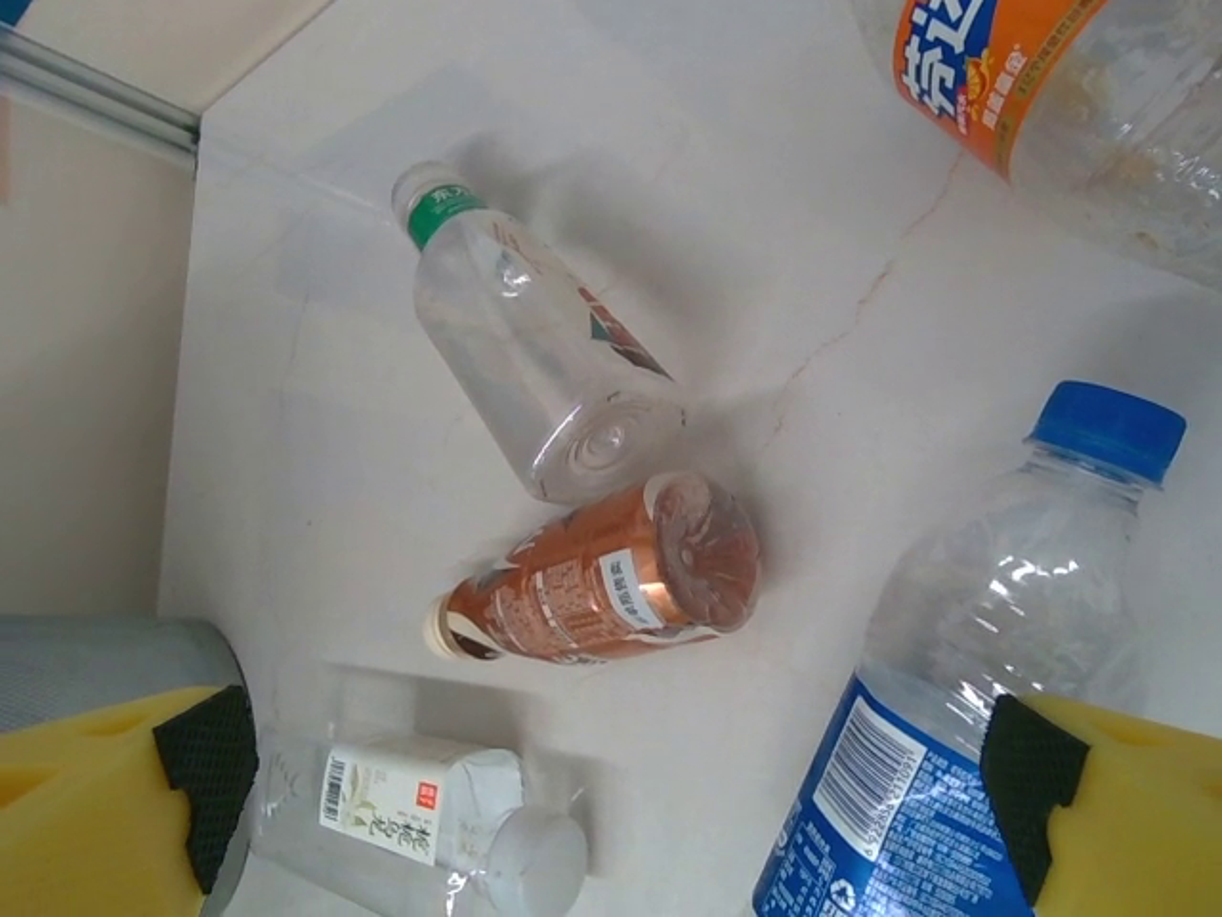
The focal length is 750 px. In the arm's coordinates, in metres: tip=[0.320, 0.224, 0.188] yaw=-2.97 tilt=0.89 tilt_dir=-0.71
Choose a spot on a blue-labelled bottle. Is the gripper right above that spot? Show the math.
Blue-labelled bottle: pixel (955, 767)
Where the gripper would land: (929, 658)
Offset right in the picture ~ 0.007 m
Offset up in the picture ~ -0.025 m
Picture right, in the arm's axes = (cos(yaw), sin(yaw)) = (cos(-2.97), sin(-2.97)) = (-0.985, -0.171)
Picture up, in the arm's axes = (-sin(yaw), cos(yaw)) = (0.171, -0.985)
Move = offset right * picture right + offset up * picture up = 0.007 * (-0.985, -0.171) + (-0.025) * (0.171, -0.985) = (-0.011, 0.023) m
New position = tip + move = (0.320, 0.224) + (-0.011, 0.023) = (0.309, 0.247) m
Distance to move = sqrt((-0.011)**2 + 0.023**2) = 0.025 m
Lined up (within 0.02 m)? 0.025 >= 0.02, so no
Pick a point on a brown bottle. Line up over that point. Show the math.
Brown bottle: pixel (602, 575)
Where the gripper would land: (929, 658)
Offset right in the picture ~ -0.092 m
Offset up in the picture ~ 0.021 m
Picture right, in the arm's axes = (cos(yaw), sin(yaw)) = (cos(-2.97), sin(-2.97)) = (-0.985, -0.171)
Picture up, in the arm's axes = (-sin(yaw), cos(yaw)) = (0.171, -0.985)
Move = offset right * picture right + offset up * picture up = -0.092 * (-0.985, -0.171) + 0.021 * (0.171, -0.985) = (0.094, -0.005) m
New position = tip + move = (0.320, 0.224) + (0.094, -0.005) = (0.414, 0.219) m
Distance to move = sqrt(0.094**2 + (-0.005)**2) = 0.094 m
Lined up before moving (within 0.02 m)? 0.094 >= 0.02, so no
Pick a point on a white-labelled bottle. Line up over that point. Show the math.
White-labelled bottle: pixel (422, 812)
Where the gripper would land: (929, 658)
Offset right in the picture ~ -0.200 m
Offset up in the picture ~ -0.073 m
Picture right, in the arm's axes = (cos(yaw), sin(yaw)) = (cos(-2.97), sin(-2.97)) = (-0.985, -0.171)
Picture up, in the arm's axes = (-sin(yaw), cos(yaw)) = (0.171, -0.985)
Move = offset right * picture right + offset up * picture up = -0.200 * (-0.985, -0.171) + (-0.073) * (0.171, -0.985) = (0.185, 0.106) m
New position = tip + move = (0.320, 0.224) + (0.185, 0.106) = (0.505, 0.330) m
Distance to move = sqrt(0.185**2 + 0.106**2) = 0.213 m
Lined up before moving (within 0.02 m)? 0.213 >= 0.02, so no
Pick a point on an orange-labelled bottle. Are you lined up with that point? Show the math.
Orange-labelled bottle: pixel (1070, 98)
Where the gripper would land: (929, 658)
Offset right in the picture ~ 0.047 m
Offset up in the picture ~ 0.128 m
Picture right, in the arm's axes = (cos(yaw), sin(yaw)) = (cos(-2.97), sin(-2.97)) = (-0.985, -0.171)
Picture up, in the arm's axes = (-sin(yaw), cos(yaw)) = (0.171, -0.985)
Move = offset right * picture right + offset up * picture up = 0.047 * (-0.985, -0.171) + 0.128 * (0.171, -0.985) = (-0.024, -0.134) m
New position = tip + move = (0.320, 0.224) + (-0.024, -0.134) = (0.296, 0.090) m
Distance to move = sqrt((-0.024)**2 + (-0.134)**2) = 0.136 m
Lined up (within 0.02 m)? 0.136 >= 0.02, so no
